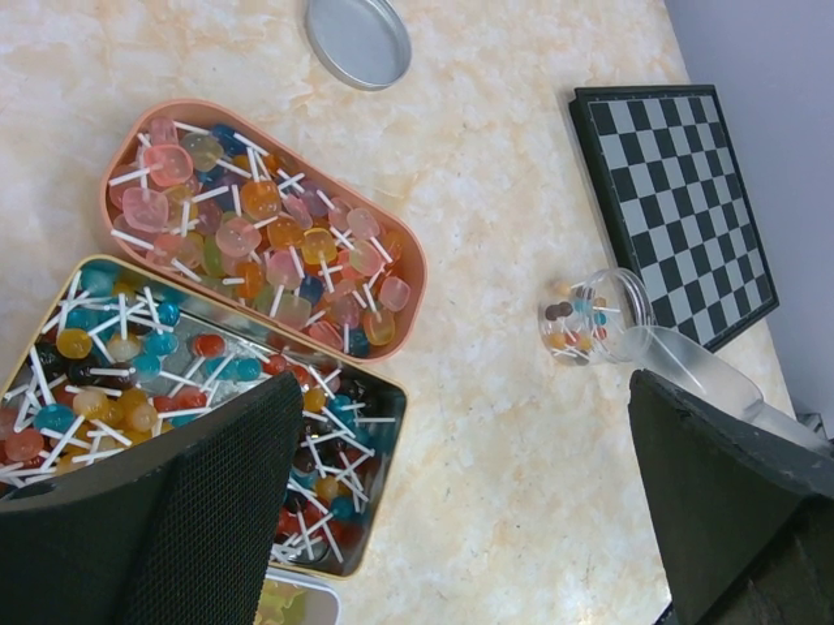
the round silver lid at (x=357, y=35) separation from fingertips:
37.2 centimeters.
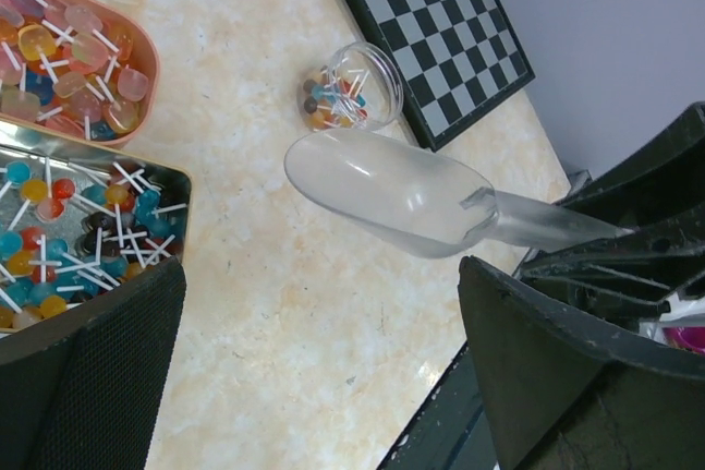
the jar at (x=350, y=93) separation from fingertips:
35.1 centimeters.
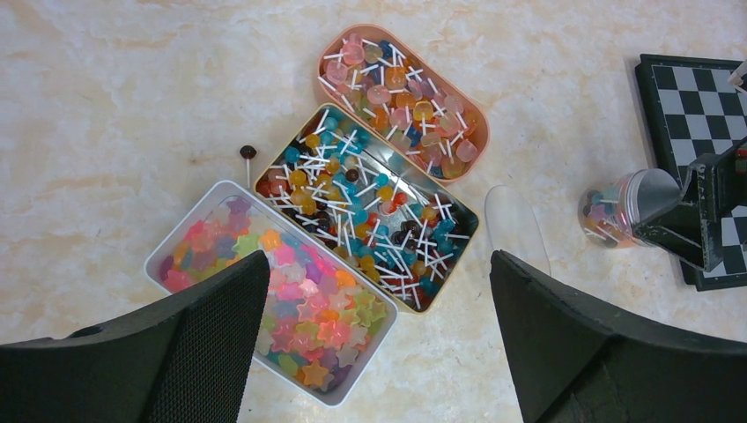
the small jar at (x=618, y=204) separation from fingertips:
36.4 centimeters.
